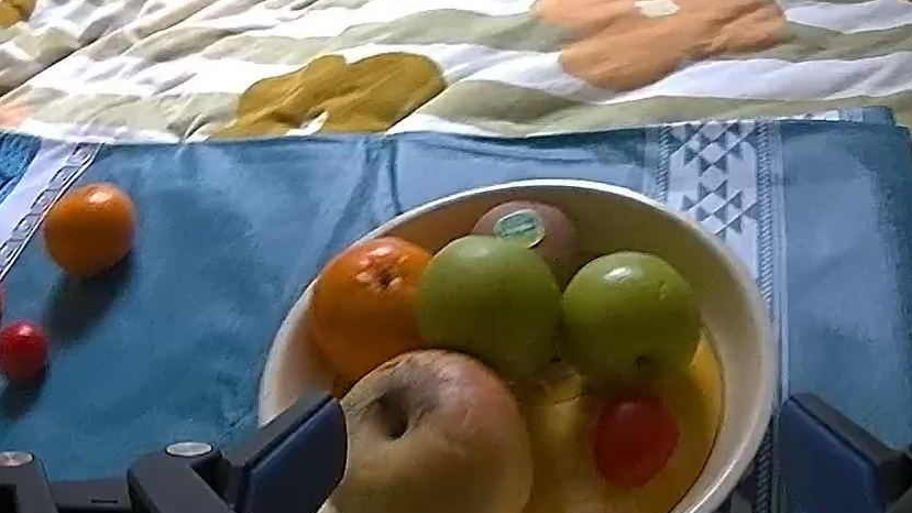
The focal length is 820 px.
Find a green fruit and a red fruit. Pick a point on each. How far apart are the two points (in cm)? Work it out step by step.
Green fruit: pixel (486, 296), depth ≈ 29.0 cm
Red fruit: pixel (633, 430), depth ≈ 28.6 cm
Offset across the image ≈ 7.1 cm
Depth offset = 29.0 - 28.6 = 0.4 cm
Distance = √(offset across the image² + depth offset²) = √(7.1² + 0.4²) = 7.1 cm
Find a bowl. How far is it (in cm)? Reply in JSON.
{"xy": [608, 217], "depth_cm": 36.9}
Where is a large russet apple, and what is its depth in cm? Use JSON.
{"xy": [437, 476], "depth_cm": 24.2}
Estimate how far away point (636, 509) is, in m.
0.282
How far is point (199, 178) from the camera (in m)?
0.485
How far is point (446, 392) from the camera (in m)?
0.258
